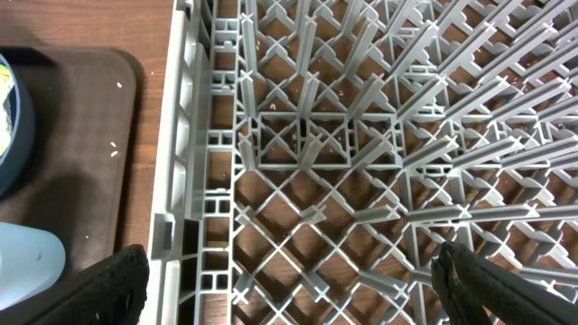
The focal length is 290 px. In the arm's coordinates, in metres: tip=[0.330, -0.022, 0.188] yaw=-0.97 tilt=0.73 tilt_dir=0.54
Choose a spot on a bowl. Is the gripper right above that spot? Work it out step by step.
Bowl: pixel (16, 153)
Spot straight below the gripper: (275, 257)
Error right in the image ≈ -0.227 m
Error up in the image ≈ 0.084 m
Image right, in the arm's axes = (cos(yaw), sin(yaw)) = (cos(-0.97), sin(-0.97)) = (0.565, -0.825)
Image up, in the arm's axes = (-sin(yaw), cos(yaw)) = (0.825, 0.565)
Move = error right × image right + error up × image up = -0.227 × (0.565, -0.825) + 0.084 × (0.825, 0.565) = (-0.059, 0.235) m
Goal = tip + move = (0.330, -0.022) + (-0.059, 0.235) = (0.271, 0.213) m
Length of the move = √((-0.059)² + 0.235²) = 0.242 m
Lined up (within 0.02 m)? 0.242 ≥ 0.02, so no
